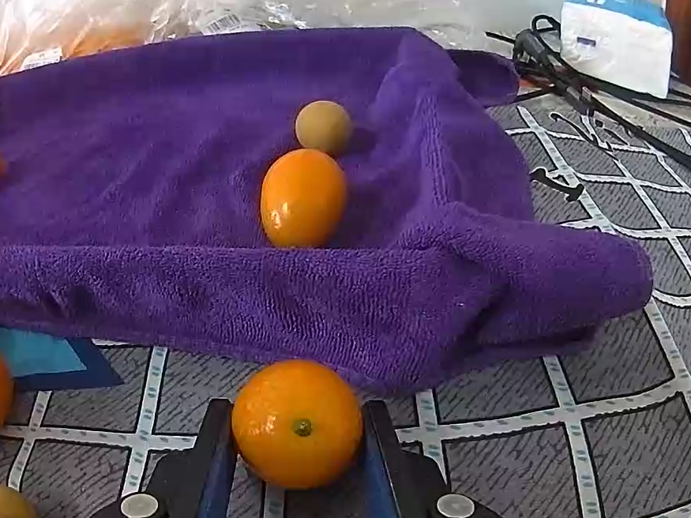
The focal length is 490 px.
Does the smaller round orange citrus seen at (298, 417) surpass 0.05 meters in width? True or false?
False.

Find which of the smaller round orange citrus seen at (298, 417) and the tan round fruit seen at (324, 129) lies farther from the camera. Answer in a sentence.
The tan round fruit, it's more distant.

